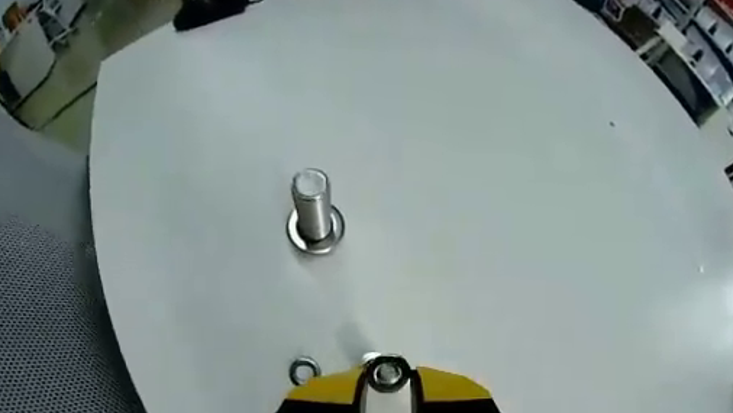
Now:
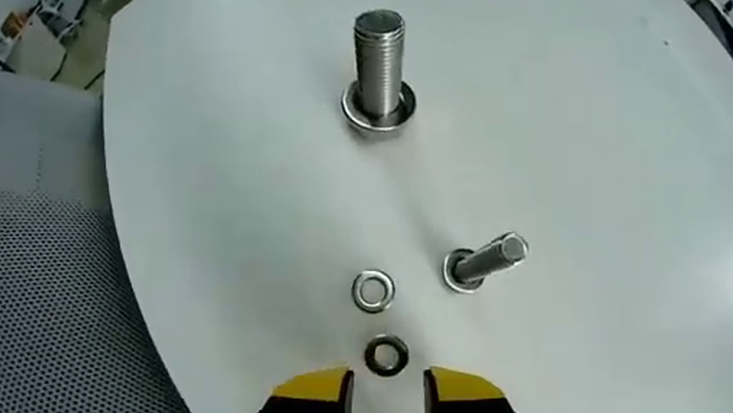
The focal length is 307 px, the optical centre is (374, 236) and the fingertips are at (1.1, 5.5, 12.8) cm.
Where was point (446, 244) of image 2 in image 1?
[365, 343]
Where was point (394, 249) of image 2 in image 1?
[322, 343]
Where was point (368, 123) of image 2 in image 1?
[305, 246]
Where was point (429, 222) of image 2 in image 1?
[353, 324]
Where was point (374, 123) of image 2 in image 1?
[310, 247]
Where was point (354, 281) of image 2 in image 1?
[290, 364]
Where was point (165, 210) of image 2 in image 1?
[144, 285]
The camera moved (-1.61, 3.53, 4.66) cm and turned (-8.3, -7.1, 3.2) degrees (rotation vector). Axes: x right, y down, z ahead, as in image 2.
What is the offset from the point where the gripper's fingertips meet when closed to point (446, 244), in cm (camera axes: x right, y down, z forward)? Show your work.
Match in image 1: (365, 343)
Lens distortion: too large to triangulate
Estimated depth ≈ 14.4 cm
Right of the camera = (x - centre x) × depth / focal length = (446 - 374) × 14.4 / 307 = 3.4 cm
Down from the camera = (y - centre y) × depth / focal length = (244 - 236) × 14.4 / 307 = 0.4 cm
From the fingertips = (right, down, depth) - fingertips = (3.4, 0.4, 14.4) - (1.1, 5.5, 12.8) = (2.3, -5.1, 1.6) cm
If I closed now, would that point be between the fingertips? no
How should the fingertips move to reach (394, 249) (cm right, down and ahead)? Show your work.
Match in image 1: (322, 343)
Lens distortion: too large to triangulate
Estimated depth ≈ 14.4 cm
Right of the camera = (x - centre x) × depth / focal length = (394 - 374) × 14.4 / 307 = 0.9 cm
Down from the camera = (y - centre y) × depth / focal length = (249 - 236) × 14.4 / 307 = 0.6 cm
From the fingertips = (right, down, depth) - fingertips = (0.9, 0.6, 14.4) - (1.1, 5.5, 12.8) = (-0.2, -4.9, 1.6) cm
If I closed now, would that point be between the fingertips? no
